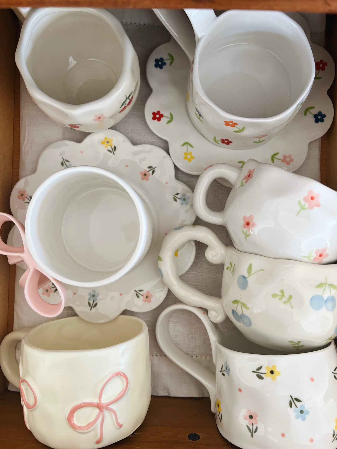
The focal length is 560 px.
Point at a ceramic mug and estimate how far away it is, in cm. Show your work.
Pixel: (244, 73)
Endpoints: (211, 10), (272, 137)
Apparent span = sqrt((272 - 211)**2 + (137 - 10)**2) = 141 px
Real span ~ 10.4 cm
Distance = focal length * real span / apparent span = 560 * 10.4 / 141 = 41.3 cm
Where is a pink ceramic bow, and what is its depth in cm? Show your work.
Pixel: (99, 407)
Endpoints: (78, 430), (127, 376)
Apparent span = sqrt((127 - 78)**2 + (430 - 376)**2) = 73 px
Real span ~ 4.7 cm
Distance = focal length * real span / apparent span = 560 * 4.7 / 73 = 36.1 cm
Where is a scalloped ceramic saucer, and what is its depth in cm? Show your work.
Pixel: (148, 187)
Endpoints: (102, 132), (134, 311)
Apparent span = sqrt((134 - 102)**2 + (311 - 132)**2) = 182 px
Real span ~ 14.3 cm
Distance = focal length * real span / apparent span = 560 * 14.3 / 182 = 44.0 cm
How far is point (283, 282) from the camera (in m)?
0.36
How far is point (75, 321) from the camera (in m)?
0.44
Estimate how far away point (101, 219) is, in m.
0.44
